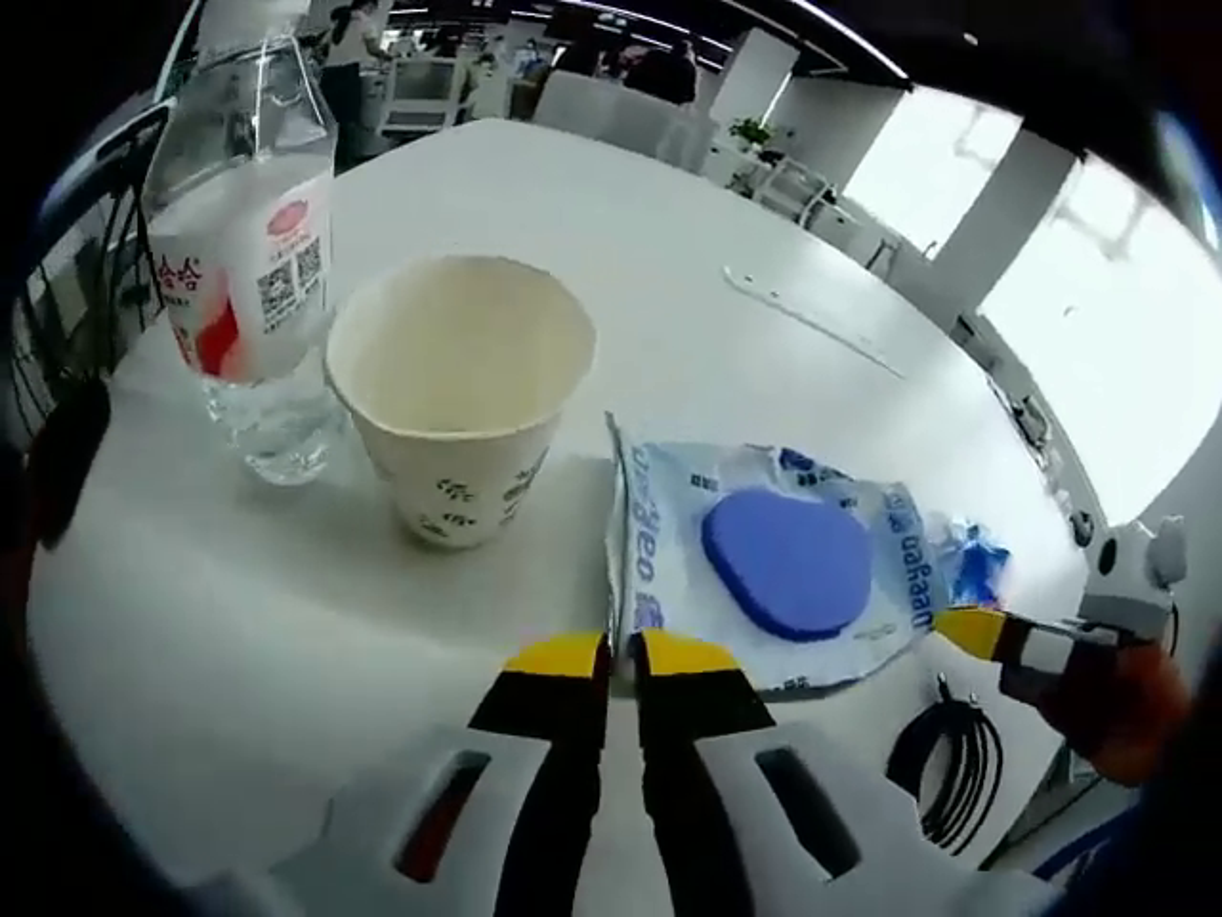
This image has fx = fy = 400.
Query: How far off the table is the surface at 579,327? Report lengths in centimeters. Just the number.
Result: 7.9
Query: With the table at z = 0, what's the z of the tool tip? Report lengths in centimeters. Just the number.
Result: 1.9
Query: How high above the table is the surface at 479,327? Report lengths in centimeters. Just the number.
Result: 6.4
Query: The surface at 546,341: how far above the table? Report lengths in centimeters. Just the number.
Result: 6.9
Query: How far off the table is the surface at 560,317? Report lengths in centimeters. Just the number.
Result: 7.7
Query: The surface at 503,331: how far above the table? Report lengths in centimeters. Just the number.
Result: 6.4
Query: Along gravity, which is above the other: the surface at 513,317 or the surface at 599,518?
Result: surface at 513,317
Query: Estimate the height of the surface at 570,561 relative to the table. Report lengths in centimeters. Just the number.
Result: 0.0
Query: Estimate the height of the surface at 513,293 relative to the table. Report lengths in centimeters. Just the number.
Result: 7.7
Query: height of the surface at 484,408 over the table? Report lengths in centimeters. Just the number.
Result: 3.2
